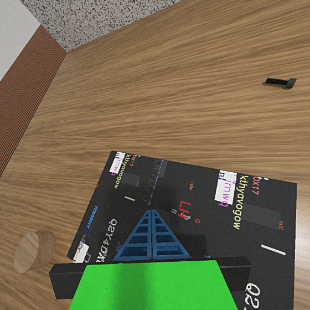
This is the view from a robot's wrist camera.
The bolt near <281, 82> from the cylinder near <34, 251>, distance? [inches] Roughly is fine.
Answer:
Around 17 in.
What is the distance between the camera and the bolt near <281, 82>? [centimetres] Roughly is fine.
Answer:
Around 20 cm.
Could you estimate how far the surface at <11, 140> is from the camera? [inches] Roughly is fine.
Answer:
Around 75 in.
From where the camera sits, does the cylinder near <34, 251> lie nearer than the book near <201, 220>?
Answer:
No.
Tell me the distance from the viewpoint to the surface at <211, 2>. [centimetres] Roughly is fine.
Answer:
Around 35 cm.
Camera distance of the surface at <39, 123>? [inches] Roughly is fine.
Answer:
Around 18 in.
